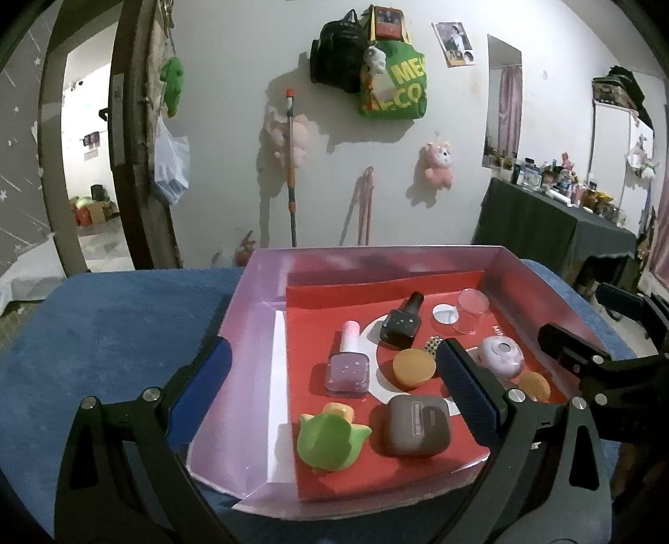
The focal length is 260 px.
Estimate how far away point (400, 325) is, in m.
0.238
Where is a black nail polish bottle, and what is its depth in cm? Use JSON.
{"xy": [400, 325], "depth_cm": 23.8}
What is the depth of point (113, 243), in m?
2.333
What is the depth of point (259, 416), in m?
0.170
